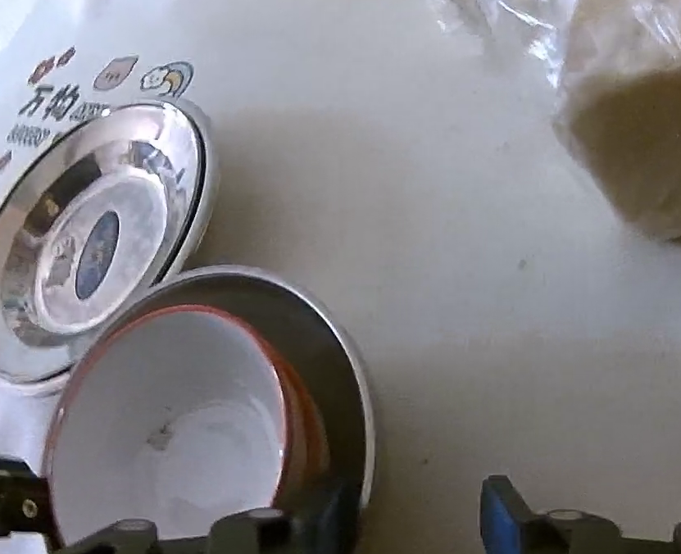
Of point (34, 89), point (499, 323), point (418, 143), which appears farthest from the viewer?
point (34, 89)

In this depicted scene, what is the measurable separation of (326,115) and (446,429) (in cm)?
17.6

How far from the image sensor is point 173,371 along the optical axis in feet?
0.574

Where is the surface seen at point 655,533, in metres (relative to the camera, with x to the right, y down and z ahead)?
(0.096, 0.078, 0.156)

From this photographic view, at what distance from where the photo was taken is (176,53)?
398mm

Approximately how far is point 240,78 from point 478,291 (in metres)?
0.211

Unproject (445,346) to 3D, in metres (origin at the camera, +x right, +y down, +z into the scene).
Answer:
(0.038, 0.025, 0.217)

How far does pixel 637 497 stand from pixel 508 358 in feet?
0.218

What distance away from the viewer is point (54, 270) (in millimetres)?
316

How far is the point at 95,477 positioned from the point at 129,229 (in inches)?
6.65

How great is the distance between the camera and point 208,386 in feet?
0.578

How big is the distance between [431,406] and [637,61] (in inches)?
5.24

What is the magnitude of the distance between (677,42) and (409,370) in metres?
0.144

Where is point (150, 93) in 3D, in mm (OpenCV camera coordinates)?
(-130, -125, 383)

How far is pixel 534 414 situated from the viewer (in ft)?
0.629

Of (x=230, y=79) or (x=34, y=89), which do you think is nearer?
(x=230, y=79)

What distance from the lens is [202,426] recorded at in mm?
176

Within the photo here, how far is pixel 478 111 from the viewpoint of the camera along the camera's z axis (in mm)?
268

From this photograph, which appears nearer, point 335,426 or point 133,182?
point 335,426

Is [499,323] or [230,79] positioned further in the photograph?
[230,79]

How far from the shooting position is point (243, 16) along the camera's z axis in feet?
1.269

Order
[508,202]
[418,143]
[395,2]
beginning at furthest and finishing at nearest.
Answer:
[395,2]
[418,143]
[508,202]

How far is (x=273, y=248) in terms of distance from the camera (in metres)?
0.271
